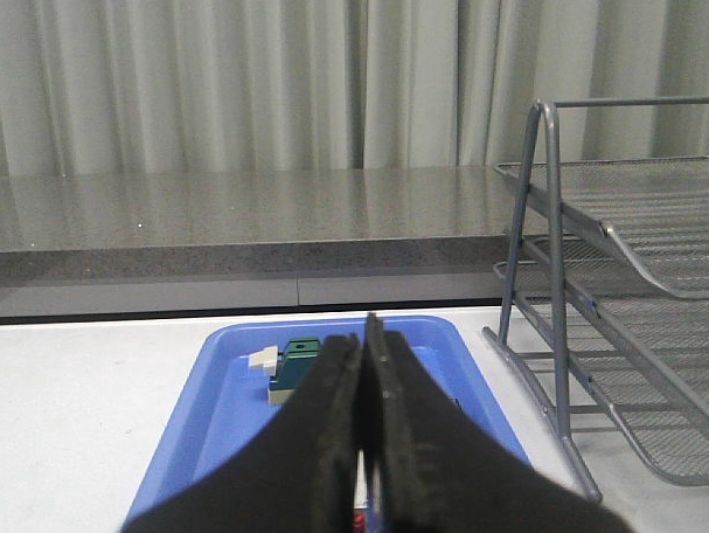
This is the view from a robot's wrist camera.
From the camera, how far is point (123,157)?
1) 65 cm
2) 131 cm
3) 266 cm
2
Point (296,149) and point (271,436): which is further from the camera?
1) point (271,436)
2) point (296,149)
2
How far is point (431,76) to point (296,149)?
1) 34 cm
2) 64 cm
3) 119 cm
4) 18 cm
1
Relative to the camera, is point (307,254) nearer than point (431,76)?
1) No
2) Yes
2
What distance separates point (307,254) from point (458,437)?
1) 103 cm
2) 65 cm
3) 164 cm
2
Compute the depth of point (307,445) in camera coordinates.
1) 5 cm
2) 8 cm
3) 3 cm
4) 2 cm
2
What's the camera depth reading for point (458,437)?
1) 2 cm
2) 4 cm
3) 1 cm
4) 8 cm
4
